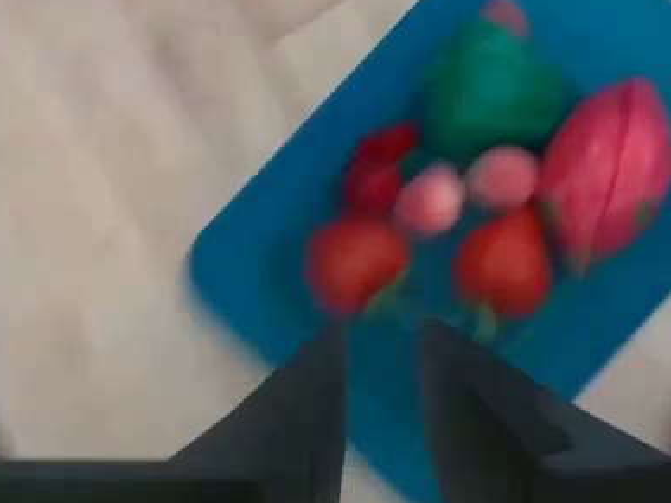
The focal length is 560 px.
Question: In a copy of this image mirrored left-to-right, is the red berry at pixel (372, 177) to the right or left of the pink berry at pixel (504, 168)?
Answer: right

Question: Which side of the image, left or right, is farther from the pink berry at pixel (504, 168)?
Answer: left

